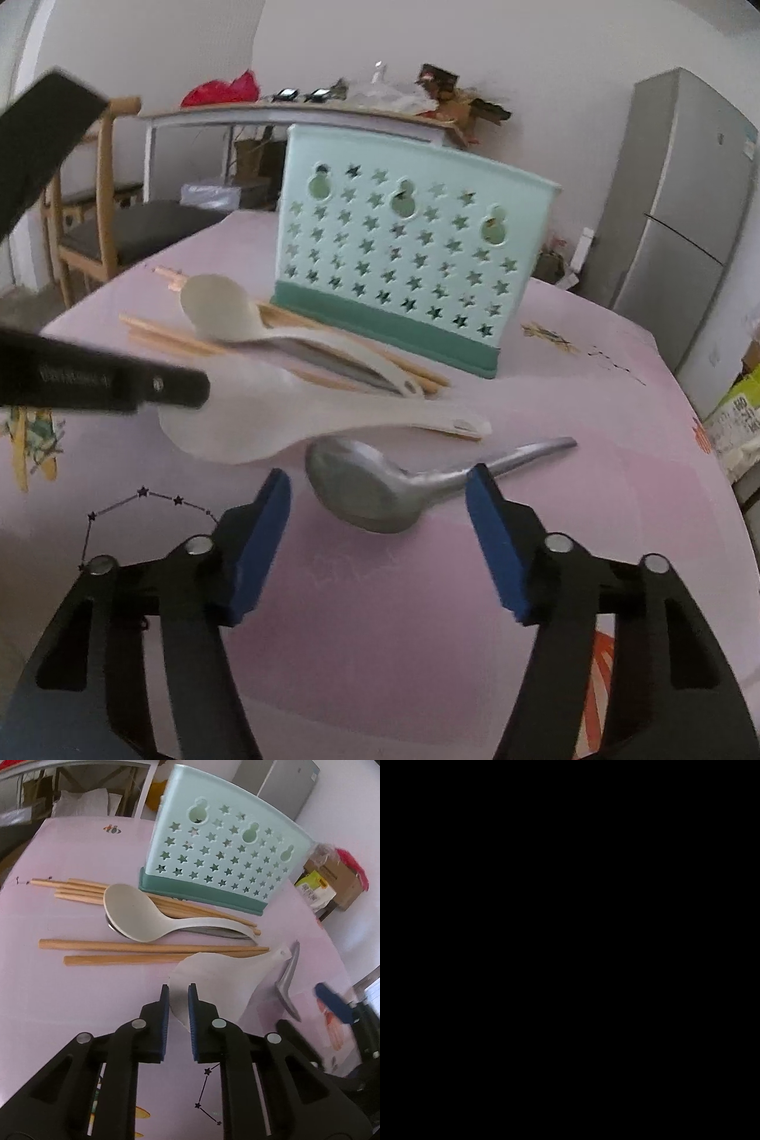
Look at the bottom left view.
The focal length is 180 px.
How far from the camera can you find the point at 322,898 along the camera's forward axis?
0.981m

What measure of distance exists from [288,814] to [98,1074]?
7.219ft

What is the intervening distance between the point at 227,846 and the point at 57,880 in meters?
0.193

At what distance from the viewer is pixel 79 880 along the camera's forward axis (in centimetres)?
16.4

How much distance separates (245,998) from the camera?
5.92 inches

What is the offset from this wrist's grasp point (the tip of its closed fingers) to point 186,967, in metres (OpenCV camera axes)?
(0.005, -0.018, 0.016)

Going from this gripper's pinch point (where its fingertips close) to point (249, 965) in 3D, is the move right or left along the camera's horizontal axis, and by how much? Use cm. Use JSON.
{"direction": "right", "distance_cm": 6.3}

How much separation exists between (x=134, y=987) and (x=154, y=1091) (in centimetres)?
7.7

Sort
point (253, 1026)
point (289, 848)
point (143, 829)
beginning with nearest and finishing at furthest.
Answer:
point (253, 1026), point (289, 848), point (143, 829)

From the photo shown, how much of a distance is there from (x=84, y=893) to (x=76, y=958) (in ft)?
0.265

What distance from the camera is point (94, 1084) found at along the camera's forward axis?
0.157 ft

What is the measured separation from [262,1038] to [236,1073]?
2.9 cm

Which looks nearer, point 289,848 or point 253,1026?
point 253,1026

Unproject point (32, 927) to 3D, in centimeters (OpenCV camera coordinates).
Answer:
(-13.9, -1.9, 11.3)

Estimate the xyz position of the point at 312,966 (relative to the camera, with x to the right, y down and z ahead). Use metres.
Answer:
(0.202, 0.028, 0.243)

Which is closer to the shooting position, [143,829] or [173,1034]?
[173,1034]

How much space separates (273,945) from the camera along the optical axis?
22.6cm

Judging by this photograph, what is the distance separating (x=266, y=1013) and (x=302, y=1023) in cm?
6.2

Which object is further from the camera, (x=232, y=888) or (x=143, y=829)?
(x=143, y=829)

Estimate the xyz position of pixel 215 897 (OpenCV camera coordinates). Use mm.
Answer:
(32, -65, 216)

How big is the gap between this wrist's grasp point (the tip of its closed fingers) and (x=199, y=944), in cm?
6.1

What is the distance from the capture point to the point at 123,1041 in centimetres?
6.3

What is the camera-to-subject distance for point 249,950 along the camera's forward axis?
195 millimetres

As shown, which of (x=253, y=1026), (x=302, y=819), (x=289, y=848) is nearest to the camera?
(x=253, y=1026)

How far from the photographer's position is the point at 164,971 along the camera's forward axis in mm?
143

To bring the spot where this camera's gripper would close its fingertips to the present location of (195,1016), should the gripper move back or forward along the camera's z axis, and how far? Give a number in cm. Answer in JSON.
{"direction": "back", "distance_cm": 4.4}

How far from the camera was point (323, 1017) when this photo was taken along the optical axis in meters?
0.186
